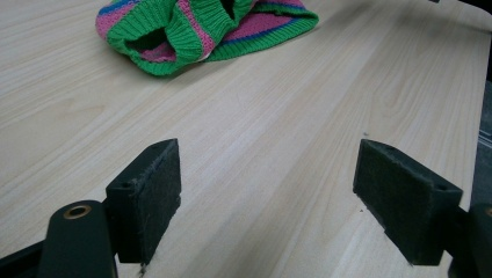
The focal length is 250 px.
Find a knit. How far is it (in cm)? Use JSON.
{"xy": [171, 34], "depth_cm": 19.5}
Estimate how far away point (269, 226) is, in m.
0.14
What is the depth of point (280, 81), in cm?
21.4
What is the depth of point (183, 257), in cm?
12.7
